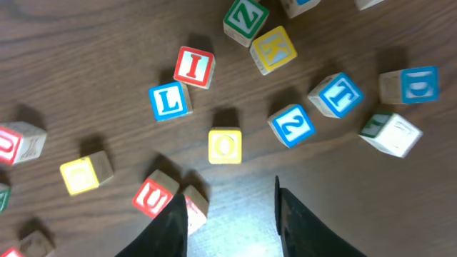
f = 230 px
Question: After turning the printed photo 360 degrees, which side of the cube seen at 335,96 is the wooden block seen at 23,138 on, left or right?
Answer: Left.

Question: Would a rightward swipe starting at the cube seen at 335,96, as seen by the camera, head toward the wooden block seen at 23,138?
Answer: No.

